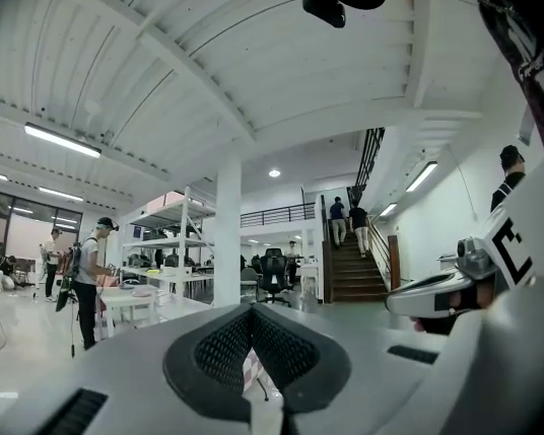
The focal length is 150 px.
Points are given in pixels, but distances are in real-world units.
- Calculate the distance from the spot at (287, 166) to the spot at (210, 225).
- 427.7 centimeters
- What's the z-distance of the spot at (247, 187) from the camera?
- 739.6 centimeters
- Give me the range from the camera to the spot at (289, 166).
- 681.0 centimeters
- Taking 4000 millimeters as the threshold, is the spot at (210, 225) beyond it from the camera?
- yep
